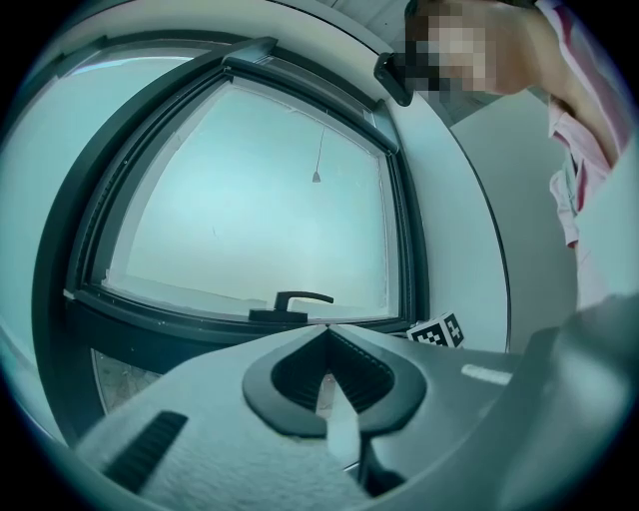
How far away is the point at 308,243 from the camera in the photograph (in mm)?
383

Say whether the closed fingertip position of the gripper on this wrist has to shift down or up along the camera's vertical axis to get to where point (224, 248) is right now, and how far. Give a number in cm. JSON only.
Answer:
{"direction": "up", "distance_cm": 6.4}

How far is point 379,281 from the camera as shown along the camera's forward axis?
0.50 meters

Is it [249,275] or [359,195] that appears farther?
[359,195]

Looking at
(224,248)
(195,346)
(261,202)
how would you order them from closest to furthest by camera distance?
(195,346)
(224,248)
(261,202)

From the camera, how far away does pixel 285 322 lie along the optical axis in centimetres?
27.1

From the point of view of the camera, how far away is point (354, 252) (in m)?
0.46

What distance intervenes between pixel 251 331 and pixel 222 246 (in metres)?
0.18

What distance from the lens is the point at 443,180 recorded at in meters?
0.47

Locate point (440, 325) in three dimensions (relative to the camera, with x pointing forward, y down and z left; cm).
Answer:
(18.8, 11.5, -18.7)

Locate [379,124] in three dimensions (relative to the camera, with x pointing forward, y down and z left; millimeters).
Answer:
(746, -819, -366)

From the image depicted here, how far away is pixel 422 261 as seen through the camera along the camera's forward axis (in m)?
0.47

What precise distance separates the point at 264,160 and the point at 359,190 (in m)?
0.35

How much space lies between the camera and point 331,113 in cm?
45.0

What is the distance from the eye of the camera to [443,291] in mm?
418

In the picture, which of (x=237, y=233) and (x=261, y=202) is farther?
(x=261, y=202)

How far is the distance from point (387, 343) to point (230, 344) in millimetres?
229

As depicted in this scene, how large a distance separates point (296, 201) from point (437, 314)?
0.57 meters

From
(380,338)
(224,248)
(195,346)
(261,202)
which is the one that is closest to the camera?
(380,338)

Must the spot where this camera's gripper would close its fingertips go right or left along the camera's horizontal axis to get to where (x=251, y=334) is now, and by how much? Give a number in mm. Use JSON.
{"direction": "left", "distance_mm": 123}

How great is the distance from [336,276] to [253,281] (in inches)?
8.50

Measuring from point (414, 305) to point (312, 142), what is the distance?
664mm

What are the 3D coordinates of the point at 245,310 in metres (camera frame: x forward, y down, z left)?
(0.273, 0.116, 0.154)

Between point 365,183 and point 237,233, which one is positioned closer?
point 237,233

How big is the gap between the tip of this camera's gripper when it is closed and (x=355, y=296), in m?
0.34

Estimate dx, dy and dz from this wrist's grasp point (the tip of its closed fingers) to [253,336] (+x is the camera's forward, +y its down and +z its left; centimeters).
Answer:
(10.3, 8.2, 11.9)

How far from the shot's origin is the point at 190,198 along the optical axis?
256 millimetres
